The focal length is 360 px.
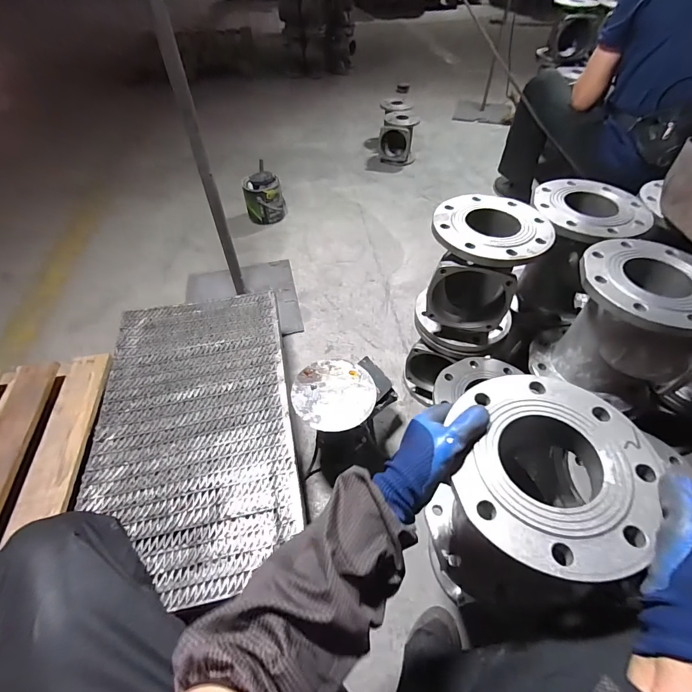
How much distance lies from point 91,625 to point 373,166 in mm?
2018

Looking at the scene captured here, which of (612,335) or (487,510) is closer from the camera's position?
(487,510)

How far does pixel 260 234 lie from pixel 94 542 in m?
1.299

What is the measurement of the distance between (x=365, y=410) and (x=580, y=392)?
0.373 m

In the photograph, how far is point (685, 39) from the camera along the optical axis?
0.914 meters

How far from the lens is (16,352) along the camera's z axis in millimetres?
1113

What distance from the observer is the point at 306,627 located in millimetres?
290

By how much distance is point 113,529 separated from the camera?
0.502 metres

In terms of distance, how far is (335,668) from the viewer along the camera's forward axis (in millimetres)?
290

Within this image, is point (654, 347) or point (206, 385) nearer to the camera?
point (654, 347)

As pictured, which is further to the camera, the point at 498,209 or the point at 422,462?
the point at 498,209

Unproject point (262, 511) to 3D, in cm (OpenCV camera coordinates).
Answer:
(-14.5, 28.7, 63.2)

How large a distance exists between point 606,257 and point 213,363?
31.55 inches

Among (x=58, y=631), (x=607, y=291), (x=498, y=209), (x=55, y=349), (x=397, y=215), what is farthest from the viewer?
(x=397, y=215)

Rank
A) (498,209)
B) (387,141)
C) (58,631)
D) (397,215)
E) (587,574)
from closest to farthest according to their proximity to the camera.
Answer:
1. (587,574)
2. (58,631)
3. (498,209)
4. (397,215)
5. (387,141)

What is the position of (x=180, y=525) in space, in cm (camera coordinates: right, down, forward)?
(-28.2, 30.6, 61.8)

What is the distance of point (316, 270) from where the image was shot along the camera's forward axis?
136.1cm

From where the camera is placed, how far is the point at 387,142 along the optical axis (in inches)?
72.51

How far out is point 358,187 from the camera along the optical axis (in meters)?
1.767

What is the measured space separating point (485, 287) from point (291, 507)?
0.620 meters

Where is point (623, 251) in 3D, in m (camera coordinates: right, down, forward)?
(0.475, -0.161, 0.621)

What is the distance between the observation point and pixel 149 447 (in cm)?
71.6

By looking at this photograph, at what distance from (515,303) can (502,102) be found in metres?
2.156
